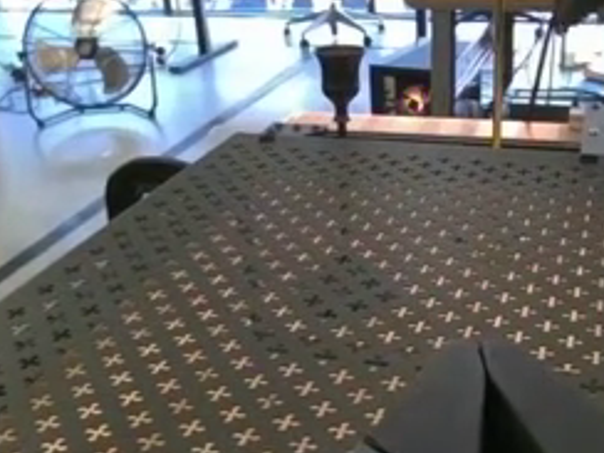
What depth would a depth sensor at the camera report for the point at (256, 273)?

314 millimetres

Check if the point at (575, 337) is closer to camera than the point at (488, 439).

nope

Can you measure the point at (295, 142) to the point at (488, 439)?

370 millimetres

Which one is closer up, the point at (35, 236) or the point at (454, 261)?

the point at (454, 261)

Tell me the distance from the viewpoint to the point at (295, 142).

448 millimetres

Between the point at (454, 261) and the point at (35, 236), how far is it?

2858 millimetres

